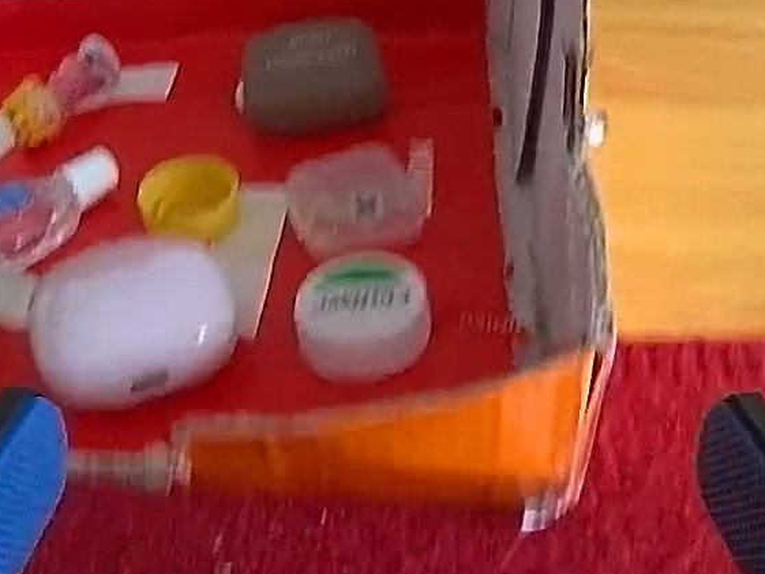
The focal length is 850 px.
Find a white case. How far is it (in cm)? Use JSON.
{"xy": [135, 321], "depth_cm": 18.8}
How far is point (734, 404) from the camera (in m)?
0.100
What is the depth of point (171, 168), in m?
0.258
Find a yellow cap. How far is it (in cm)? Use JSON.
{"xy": [190, 195], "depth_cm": 25.5}
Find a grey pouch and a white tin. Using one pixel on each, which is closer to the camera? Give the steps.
Grey pouch: pixel (312, 72), depth ~ 28.3 cm
White tin: pixel (364, 311), depth ~ 19.6 cm
Compare the depths: 19.6 < 28.3
Closer: white tin
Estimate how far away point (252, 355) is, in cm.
20.7
